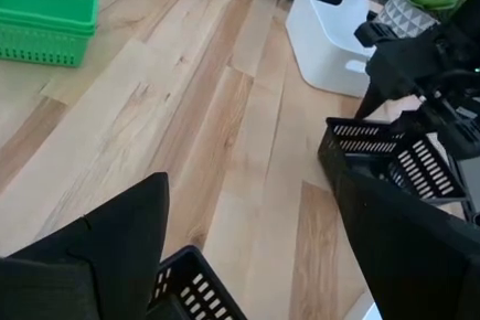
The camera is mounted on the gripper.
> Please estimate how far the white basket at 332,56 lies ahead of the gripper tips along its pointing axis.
40.7 centimeters or so.
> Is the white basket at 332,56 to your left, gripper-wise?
no
